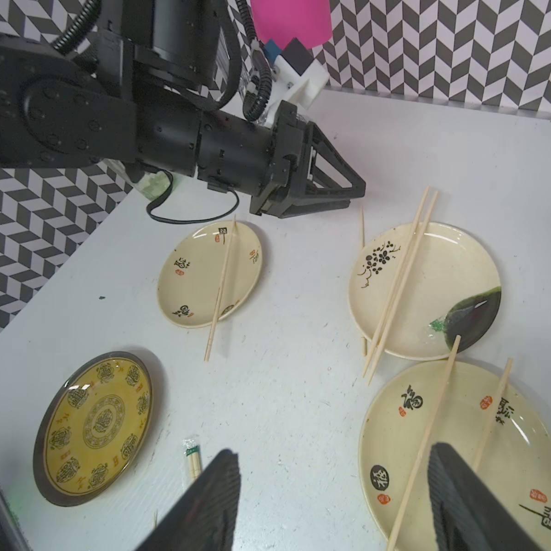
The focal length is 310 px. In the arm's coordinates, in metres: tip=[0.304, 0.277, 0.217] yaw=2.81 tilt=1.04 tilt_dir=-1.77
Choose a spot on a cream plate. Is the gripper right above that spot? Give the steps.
Cream plate: pixel (461, 419)
Where the gripper would land: (366, 484)
Gap right in the image ≈ 0.085 m
Gap up in the image ≈ 0.046 m
Image right, in the arm's axes = (cos(yaw), sin(yaw)) = (cos(2.81), sin(2.81)) = (-0.946, 0.326)
Image up, in the arm's axes = (-sin(yaw), cos(yaw)) = (-0.326, -0.946)
Move = gap right × image right + gap up × image up = 0.085 × (-0.946, 0.326) + 0.046 × (-0.326, -0.946) = (-0.095, -0.016) m
Target = tip + move = (0.304, 0.277) + (-0.095, -0.016) = (0.209, 0.261) m
Length of the move = √((-0.095)² + (-0.016)²) = 0.096 m
Lined up (within 0.02 m)? 0.096 ≥ 0.02, so no
